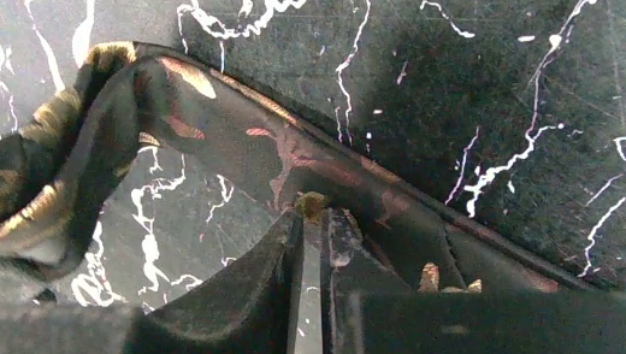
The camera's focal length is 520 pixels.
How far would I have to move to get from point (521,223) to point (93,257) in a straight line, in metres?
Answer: 0.201
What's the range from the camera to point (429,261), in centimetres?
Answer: 13.0
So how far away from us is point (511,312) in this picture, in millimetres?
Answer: 33
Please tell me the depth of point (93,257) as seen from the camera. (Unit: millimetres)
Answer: 251
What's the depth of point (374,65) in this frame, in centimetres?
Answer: 12.3
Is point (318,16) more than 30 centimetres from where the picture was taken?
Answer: no
